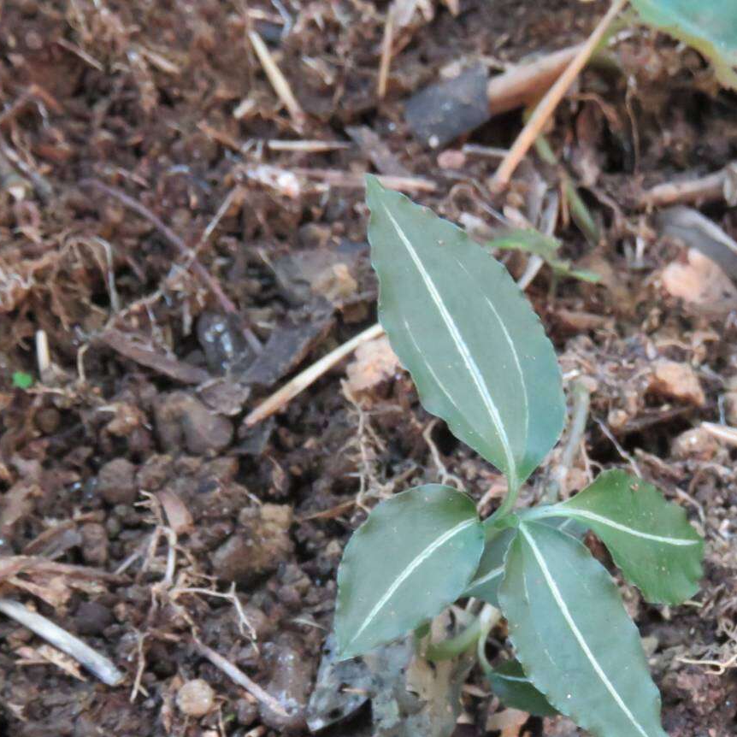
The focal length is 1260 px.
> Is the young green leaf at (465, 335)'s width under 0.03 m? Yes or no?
Yes
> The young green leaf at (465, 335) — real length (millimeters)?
Looks like 42 mm.
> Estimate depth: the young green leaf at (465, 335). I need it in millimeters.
158 mm, roughly.
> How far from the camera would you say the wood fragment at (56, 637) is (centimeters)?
About 18 cm from the camera.
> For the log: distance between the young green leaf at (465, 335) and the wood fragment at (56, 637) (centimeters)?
~7 cm
